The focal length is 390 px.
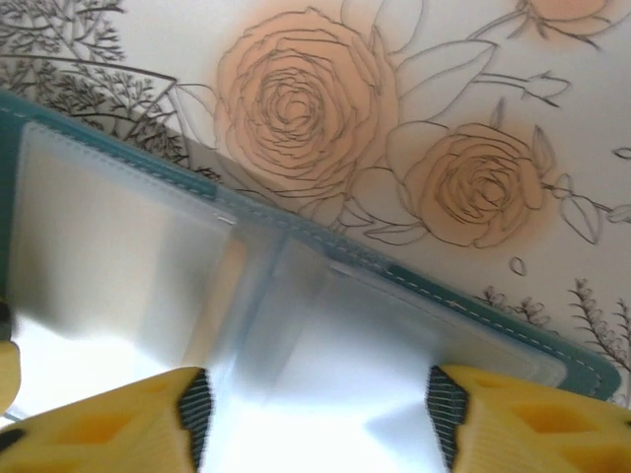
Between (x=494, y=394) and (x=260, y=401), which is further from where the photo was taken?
(x=260, y=401)

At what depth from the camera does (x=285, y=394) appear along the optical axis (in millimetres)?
98

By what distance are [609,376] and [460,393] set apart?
0.04 metres

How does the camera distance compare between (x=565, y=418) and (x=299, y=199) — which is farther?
(x=299, y=199)

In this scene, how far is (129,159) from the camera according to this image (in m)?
0.09

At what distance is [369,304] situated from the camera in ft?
0.29

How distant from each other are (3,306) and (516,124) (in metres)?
0.14

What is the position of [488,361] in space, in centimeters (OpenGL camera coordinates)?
(4.0, -2.9, -8.9)

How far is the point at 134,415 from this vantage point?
0.07 metres

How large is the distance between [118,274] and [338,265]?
5.5 cm

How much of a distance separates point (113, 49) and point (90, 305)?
0.06m

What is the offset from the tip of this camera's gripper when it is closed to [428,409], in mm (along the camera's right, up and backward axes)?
(26, -8, -3)

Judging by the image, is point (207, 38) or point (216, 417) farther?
point (216, 417)

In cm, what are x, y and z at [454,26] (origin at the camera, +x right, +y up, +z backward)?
(2.6, 4.0, -7.3)

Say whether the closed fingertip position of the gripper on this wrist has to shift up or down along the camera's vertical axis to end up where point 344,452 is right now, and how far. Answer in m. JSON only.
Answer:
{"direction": "down", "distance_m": 0.022}

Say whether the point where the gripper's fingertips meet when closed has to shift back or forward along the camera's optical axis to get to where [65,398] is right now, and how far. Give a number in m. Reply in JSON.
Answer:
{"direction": "forward", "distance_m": 0.020}

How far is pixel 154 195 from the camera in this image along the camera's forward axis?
86mm

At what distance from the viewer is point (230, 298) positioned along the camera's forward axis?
91 millimetres

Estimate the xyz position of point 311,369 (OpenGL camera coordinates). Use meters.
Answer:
(-0.002, -0.033, -0.095)

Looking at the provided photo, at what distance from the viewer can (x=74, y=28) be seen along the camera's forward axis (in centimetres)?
8.6

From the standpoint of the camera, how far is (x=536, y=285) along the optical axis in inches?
3.39

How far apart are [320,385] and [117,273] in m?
0.06

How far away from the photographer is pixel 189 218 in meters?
0.09

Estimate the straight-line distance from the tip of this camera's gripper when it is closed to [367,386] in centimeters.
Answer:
1.1

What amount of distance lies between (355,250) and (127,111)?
2.47 inches
